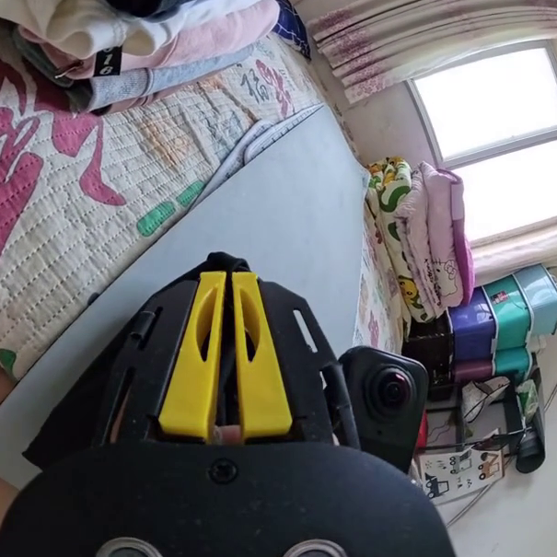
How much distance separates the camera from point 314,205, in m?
Estimated at 0.643 m.
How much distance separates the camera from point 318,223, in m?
Estimated at 0.637 m.
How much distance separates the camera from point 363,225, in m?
Estimated at 1.148 m.
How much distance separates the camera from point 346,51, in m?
Estimated at 1.419 m.
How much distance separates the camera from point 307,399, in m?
Estimated at 0.069 m.
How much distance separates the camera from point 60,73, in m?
Estimated at 0.133 m.
